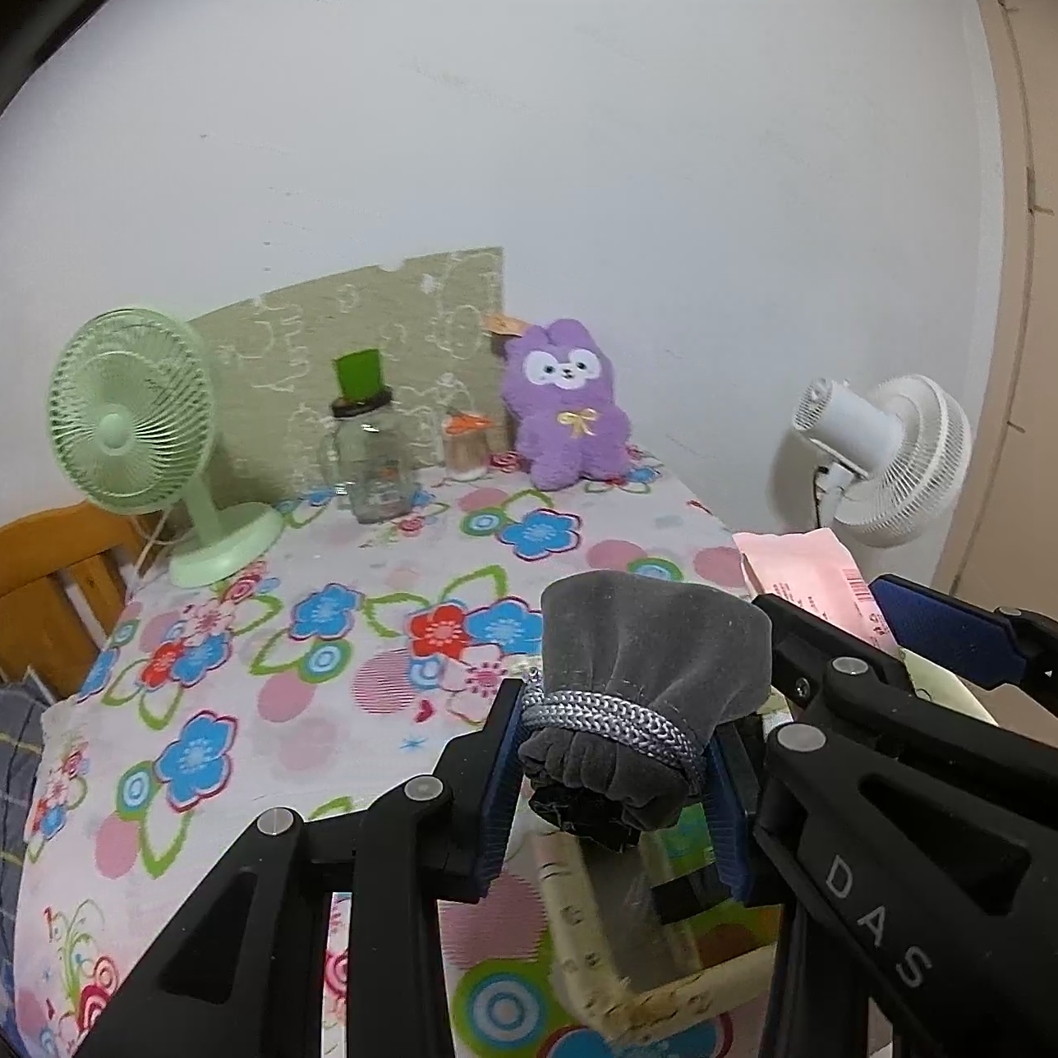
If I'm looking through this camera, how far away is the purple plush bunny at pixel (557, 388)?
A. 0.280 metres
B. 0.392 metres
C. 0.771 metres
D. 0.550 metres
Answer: D.
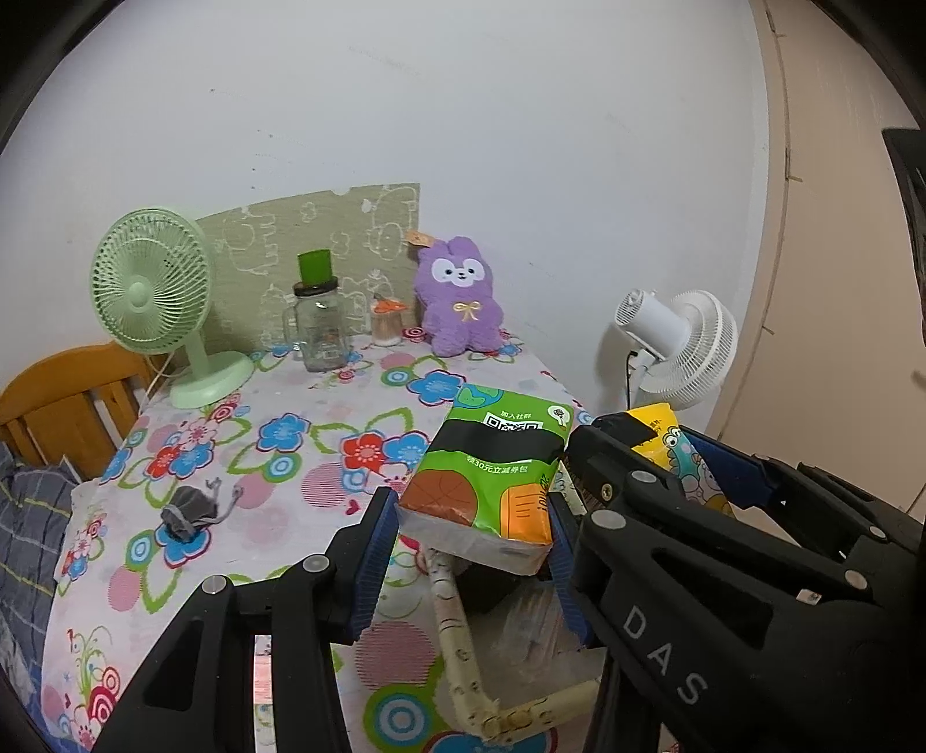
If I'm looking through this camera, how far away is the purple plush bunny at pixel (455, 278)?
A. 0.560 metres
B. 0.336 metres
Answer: A.
